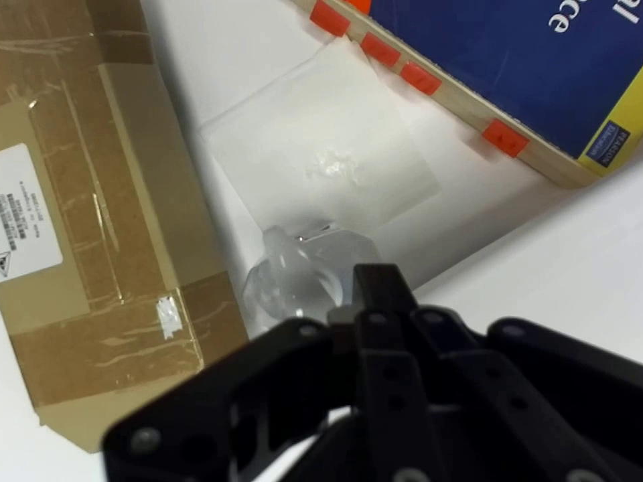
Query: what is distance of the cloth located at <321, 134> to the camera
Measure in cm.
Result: 34.5 cm
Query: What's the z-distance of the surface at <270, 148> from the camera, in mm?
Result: 344 mm
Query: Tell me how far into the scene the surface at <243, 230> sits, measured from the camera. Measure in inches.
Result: 13.7 in
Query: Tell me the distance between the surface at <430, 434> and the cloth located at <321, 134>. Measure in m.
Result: 0.286 m
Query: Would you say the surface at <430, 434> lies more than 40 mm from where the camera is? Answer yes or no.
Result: yes
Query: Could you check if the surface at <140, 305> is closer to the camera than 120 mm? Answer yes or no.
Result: no
